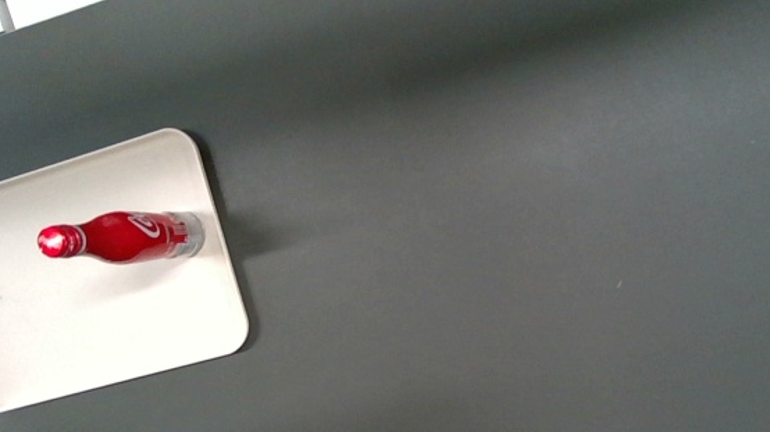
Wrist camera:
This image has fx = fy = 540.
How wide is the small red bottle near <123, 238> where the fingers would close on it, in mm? ~49 mm.
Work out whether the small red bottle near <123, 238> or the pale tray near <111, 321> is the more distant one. The pale tray.
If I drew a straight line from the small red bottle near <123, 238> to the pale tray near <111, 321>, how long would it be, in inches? ~7.9 in.
